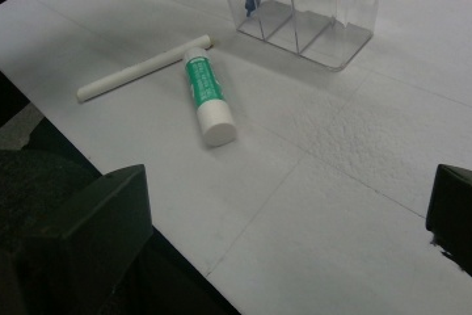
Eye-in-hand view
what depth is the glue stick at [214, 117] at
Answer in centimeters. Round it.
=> Approx. 21 cm.
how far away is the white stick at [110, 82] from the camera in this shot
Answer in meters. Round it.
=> Approx. 0.28 m.
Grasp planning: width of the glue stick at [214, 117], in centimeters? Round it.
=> Approx. 2 cm.
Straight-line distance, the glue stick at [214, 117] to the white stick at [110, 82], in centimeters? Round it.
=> Approx. 14 cm.
